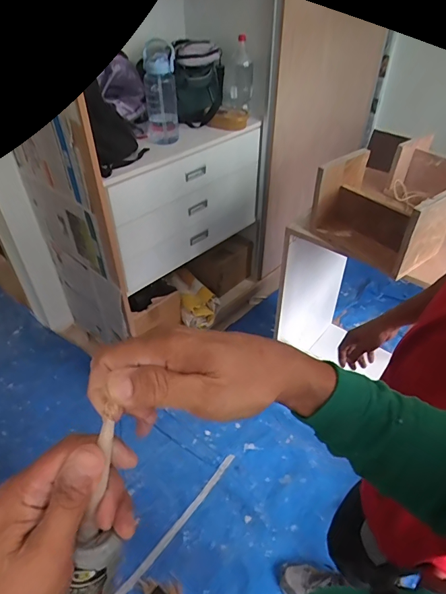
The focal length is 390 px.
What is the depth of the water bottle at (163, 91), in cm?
142.6
